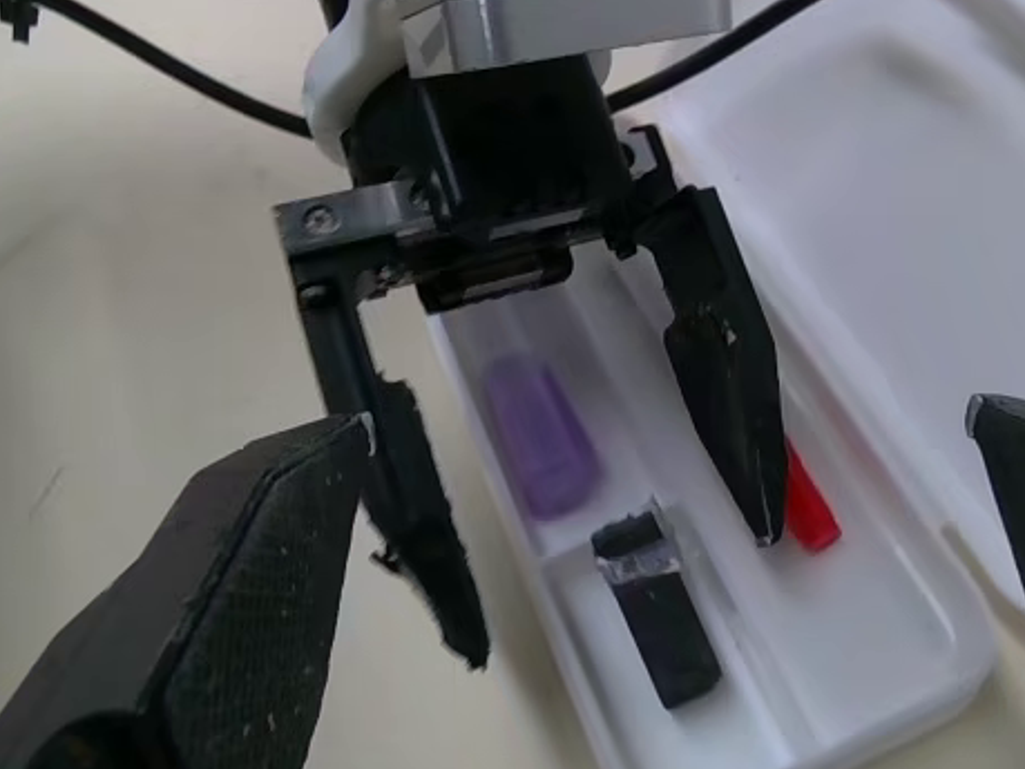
(1) Which side of the lilac marker near x=548, y=454 needs a block so the red marker near x=811, y=521 can't slide sideways into it, left or right, from the camera's view?
Solution: right
(2) The arm nudges the lilac marker near x=548, y=454 directly toward the red marker near x=811, y=521. In which image direction does the lilac marker near x=548, y=454 move, left or right?
Solution: right
